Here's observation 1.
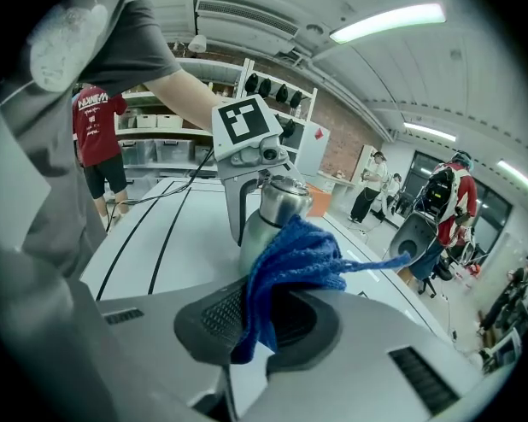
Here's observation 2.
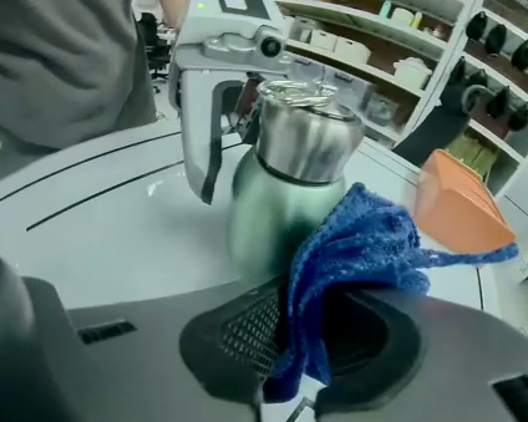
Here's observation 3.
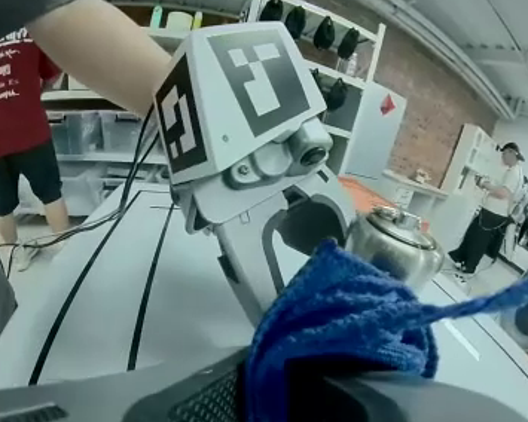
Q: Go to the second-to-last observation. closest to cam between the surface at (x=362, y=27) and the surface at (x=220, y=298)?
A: It's the surface at (x=220, y=298).
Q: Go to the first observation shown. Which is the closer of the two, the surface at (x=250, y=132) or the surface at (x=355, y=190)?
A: I'd say the surface at (x=250, y=132).
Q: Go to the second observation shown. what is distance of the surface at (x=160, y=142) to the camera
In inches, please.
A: Looks like 10.4 inches.
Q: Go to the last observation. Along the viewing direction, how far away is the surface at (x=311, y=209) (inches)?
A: The camera is 7.2 inches from the surface at (x=311, y=209).
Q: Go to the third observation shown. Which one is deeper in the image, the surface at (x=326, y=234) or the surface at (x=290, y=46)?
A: The surface at (x=326, y=234), I'd say.
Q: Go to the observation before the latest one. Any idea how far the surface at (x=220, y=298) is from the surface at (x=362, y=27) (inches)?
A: That's roughly 94.0 inches.
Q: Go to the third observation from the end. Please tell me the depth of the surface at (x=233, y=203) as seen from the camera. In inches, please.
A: It's about 6.9 inches away.
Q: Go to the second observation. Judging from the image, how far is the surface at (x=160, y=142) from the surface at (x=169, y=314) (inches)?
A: Just about 9.1 inches.
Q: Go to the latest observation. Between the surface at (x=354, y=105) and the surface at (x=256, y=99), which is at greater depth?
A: The surface at (x=354, y=105), by depth.
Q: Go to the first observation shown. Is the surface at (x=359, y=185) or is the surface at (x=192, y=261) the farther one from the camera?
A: My answer is the surface at (x=359, y=185).
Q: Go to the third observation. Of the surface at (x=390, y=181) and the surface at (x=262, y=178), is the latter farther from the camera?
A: No.
